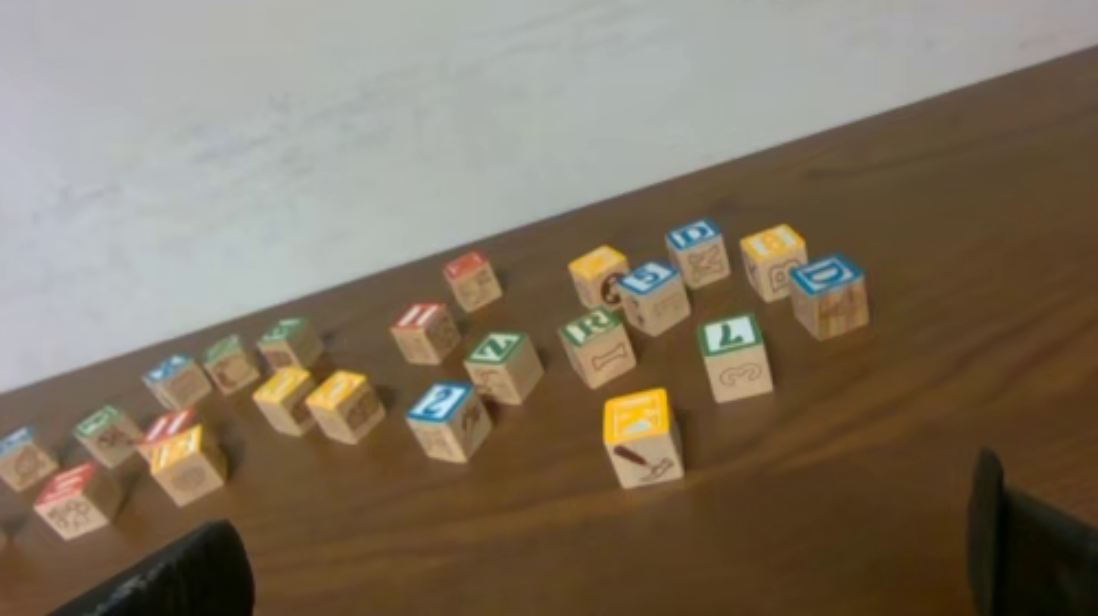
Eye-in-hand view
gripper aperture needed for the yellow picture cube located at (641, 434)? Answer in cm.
3.3 centimeters
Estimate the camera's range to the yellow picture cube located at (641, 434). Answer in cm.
31.9 centimeters
